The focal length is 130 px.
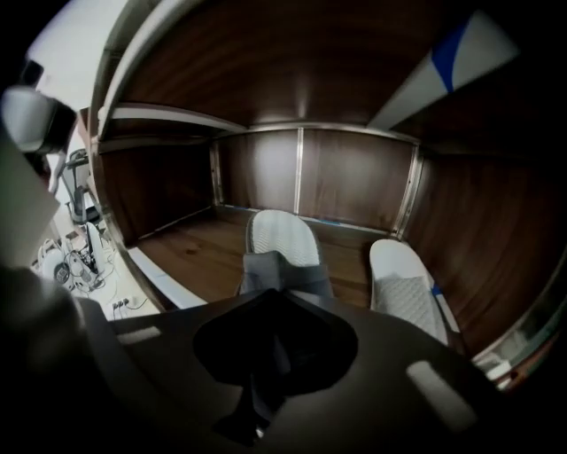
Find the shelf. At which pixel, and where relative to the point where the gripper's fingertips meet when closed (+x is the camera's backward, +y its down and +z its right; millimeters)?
[190,253], offset (-152, 9, -196)

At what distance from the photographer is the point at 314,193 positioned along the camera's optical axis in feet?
1.406

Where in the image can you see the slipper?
(282,245)

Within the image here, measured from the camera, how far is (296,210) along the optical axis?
1.554 feet

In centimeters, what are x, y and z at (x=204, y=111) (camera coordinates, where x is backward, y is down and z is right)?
(-21.7, -25.3, -17.4)

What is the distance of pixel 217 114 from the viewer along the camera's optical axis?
0.253 metres

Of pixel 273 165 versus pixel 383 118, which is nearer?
pixel 383 118

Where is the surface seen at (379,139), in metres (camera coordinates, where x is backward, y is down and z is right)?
(-0.298, -0.248, 0.283)

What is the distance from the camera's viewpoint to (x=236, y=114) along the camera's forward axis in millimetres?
273

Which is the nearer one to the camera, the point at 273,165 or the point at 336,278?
the point at 336,278

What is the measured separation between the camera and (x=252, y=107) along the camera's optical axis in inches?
9.45

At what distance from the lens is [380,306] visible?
138mm

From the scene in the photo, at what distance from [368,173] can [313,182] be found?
0.176 m

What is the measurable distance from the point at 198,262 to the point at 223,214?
266 millimetres

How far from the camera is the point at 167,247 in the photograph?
0.265 m

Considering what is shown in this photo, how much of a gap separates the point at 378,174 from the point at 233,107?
1.394ft

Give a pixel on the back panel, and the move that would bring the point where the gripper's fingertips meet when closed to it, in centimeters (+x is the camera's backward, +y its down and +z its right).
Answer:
[345,191], offset (-28.6, -15.7, 20.4)

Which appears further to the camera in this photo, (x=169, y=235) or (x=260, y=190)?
(x=260, y=190)

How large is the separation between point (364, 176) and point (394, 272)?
0.294m

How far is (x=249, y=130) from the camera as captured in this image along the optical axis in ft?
1.308
